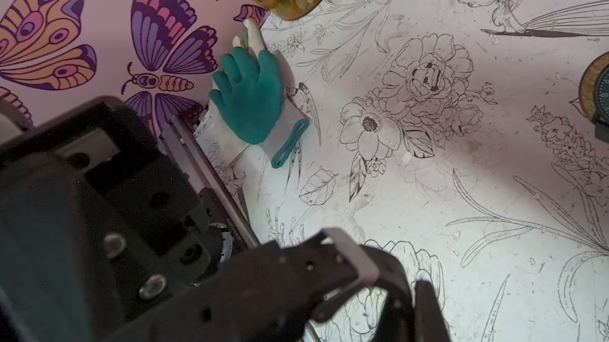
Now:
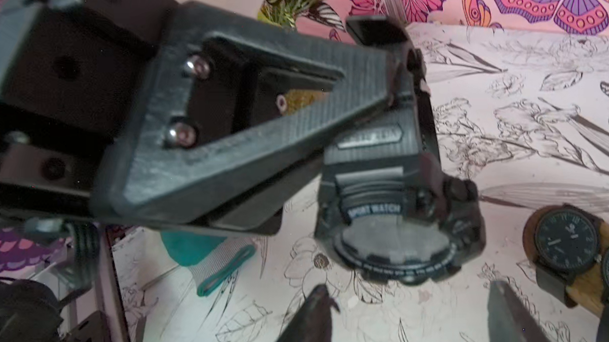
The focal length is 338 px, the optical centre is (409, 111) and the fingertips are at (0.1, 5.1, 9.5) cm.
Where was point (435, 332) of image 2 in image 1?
[488, 177]
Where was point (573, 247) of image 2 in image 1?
out of view
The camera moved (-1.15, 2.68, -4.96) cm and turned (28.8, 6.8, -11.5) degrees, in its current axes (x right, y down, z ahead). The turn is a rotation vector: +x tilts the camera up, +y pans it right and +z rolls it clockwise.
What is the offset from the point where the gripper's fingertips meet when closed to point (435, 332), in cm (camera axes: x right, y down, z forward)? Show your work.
Same point in image 1: (488, 177)
Lens distortion: small, but non-square pixels can throw off triangulation
Depth by eye ≈ 28.8 cm
Right of the camera ≈ 2.3 cm
Down from the camera ≈ 17.6 cm
From the fingertips = (right, down, depth) − fingertips = (2.3, 17.6, 28.8) − (0.1, 5.1, 9.5) = (2.2, 12.5, 19.3) cm
Would the fingertips close on that exact spot? no
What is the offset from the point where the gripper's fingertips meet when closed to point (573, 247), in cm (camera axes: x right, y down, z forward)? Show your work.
Same point in image 1: out of view, so can't triangulate
Depth by eye ≈ 21.8 cm
Right of the camera ≈ 10.6 cm
Down from the camera ≈ 8.2 cm
From the fingertips = (right, down, depth) − fingertips = (10.6, 8.2, 21.8) − (0.1, 5.1, 9.5) = (10.5, 3.1, 12.3) cm
Would the fingertips close on that exact spot? no
